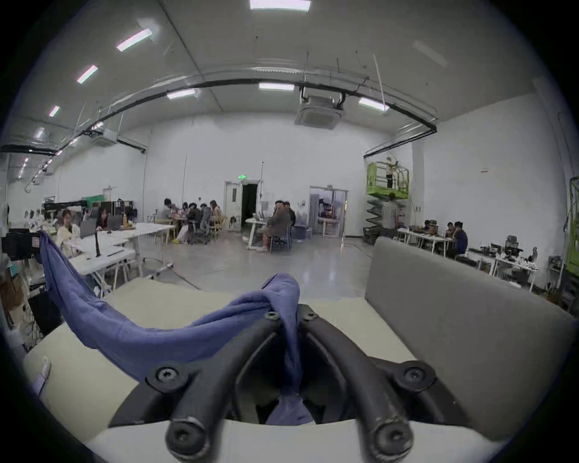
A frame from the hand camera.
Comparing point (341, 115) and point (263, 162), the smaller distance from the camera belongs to point (341, 115).
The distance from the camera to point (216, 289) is 7 feet.
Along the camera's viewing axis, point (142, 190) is 20 feet out.
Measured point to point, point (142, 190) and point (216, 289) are 26 feet apart.
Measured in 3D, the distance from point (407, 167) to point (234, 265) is 25 feet.
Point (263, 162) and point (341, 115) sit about 13 feet from each other.
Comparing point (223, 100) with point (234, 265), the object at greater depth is point (223, 100).
